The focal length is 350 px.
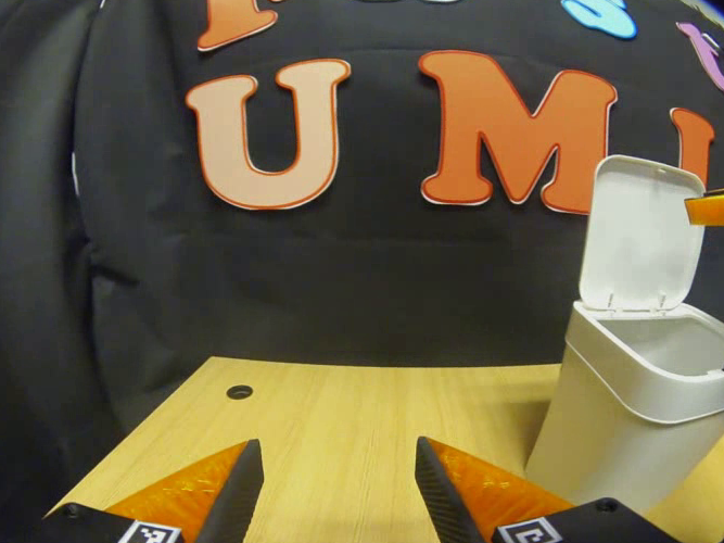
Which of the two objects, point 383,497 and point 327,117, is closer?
point 383,497

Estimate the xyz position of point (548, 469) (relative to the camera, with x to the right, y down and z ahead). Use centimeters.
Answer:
(23.3, 26.3, 31.0)

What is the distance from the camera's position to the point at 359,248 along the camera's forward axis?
61.9 centimetres

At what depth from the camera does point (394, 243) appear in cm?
61.2

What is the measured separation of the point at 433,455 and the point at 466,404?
0.510m

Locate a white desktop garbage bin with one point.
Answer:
(646, 409)

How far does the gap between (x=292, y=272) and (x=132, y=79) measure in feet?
1.881

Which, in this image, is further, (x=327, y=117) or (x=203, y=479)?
(x=327, y=117)

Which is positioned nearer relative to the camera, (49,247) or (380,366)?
(49,247)

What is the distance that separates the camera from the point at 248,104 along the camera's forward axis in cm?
53.7

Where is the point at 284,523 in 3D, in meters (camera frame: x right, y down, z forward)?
(-0.085, 0.334, 0.297)

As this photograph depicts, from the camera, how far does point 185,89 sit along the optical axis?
1.747 ft

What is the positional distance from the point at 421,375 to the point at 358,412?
0.176 meters

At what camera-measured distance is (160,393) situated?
644mm

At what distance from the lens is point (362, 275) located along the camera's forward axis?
63.6 cm

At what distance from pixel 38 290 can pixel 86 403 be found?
27.8 centimetres

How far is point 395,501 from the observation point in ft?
1.137

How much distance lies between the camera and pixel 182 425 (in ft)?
1.588
